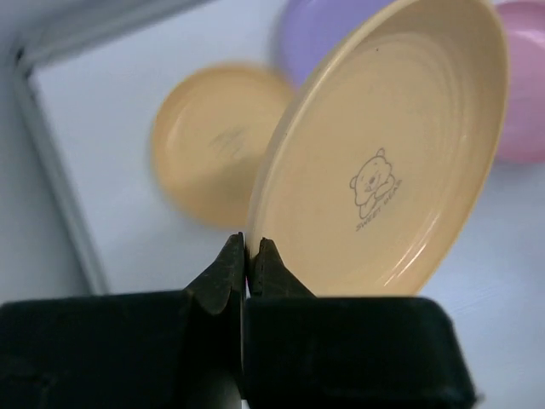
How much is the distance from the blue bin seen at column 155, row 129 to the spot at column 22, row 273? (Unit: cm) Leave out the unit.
blue bin not found
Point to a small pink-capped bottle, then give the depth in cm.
no small pink-capped bottle in view
